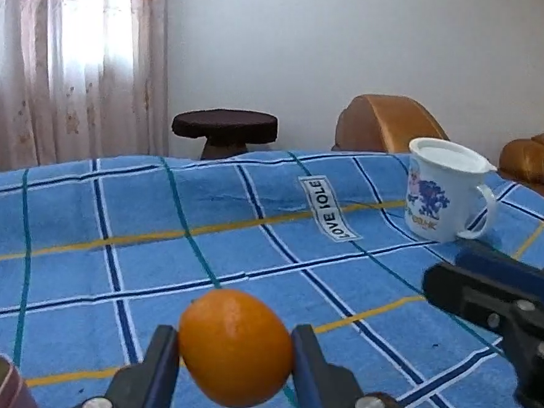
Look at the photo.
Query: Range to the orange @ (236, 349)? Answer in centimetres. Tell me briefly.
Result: The camera sees the orange @ (236, 349) at a depth of 10.5 centimetres.
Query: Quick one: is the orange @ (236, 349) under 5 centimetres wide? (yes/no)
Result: Yes.
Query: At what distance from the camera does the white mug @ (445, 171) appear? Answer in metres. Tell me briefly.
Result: The white mug @ (445, 171) has a depth from the camera of 0.334 metres.
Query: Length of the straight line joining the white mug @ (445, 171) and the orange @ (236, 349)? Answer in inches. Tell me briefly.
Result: The vector from the white mug @ (445, 171) to the orange @ (236, 349) has a length of 13.0 inches.
